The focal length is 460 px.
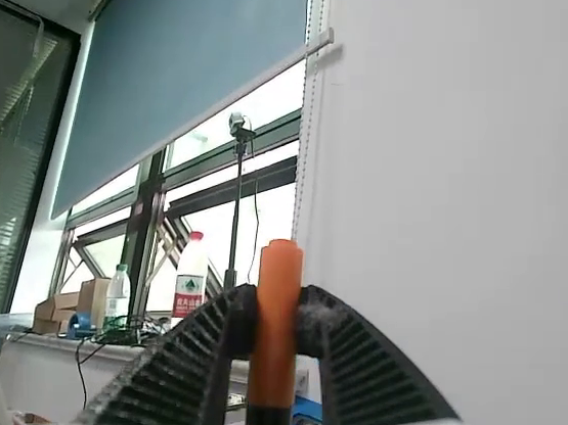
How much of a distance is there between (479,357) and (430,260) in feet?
0.40

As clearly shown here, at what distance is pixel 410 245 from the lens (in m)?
0.57

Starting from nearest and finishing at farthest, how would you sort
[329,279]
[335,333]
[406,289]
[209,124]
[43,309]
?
1. [335,333]
2. [406,289]
3. [329,279]
4. [209,124]
5. [43,309]

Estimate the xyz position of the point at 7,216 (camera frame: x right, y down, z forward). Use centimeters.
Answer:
(-136.0, 1.7, 235.8)

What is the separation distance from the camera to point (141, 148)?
145.4 centimetres

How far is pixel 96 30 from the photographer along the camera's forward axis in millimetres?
2456

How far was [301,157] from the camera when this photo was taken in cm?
78.4

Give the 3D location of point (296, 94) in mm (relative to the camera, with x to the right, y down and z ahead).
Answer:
(30, -286, 1109)

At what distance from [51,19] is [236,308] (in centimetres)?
298.9

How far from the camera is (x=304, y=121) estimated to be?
0.81 metres

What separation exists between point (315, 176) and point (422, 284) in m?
0.27

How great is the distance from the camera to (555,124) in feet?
1.55

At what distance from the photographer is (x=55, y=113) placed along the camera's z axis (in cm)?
254.6

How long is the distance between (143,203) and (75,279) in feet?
2.60

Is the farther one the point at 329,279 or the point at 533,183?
the point at 329,279

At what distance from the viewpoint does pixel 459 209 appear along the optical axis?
53.3cm

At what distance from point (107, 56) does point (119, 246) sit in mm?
886

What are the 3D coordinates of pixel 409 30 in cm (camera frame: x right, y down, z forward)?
(18.7, -27.1, 67.4)

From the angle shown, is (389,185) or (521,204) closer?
(521,204)

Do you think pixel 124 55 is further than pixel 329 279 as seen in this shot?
Yes

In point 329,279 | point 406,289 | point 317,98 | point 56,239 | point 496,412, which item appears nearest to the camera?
point 496,412

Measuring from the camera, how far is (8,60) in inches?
96.87

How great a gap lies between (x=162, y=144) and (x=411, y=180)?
0.89 m
